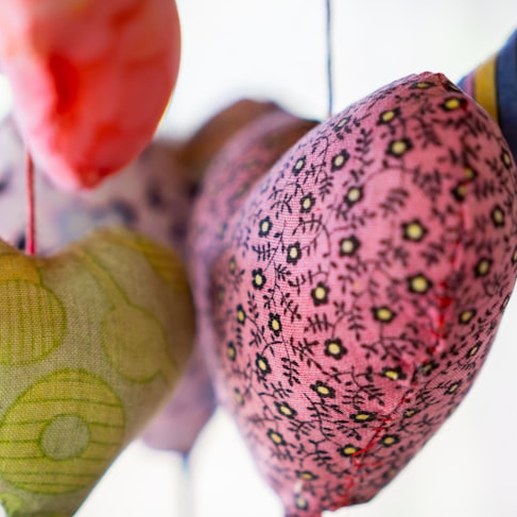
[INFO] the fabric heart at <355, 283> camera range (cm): 15.9
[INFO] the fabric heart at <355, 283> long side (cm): 7.8
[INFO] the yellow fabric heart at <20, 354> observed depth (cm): 18.2
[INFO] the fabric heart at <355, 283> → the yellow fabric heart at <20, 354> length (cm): 6.3
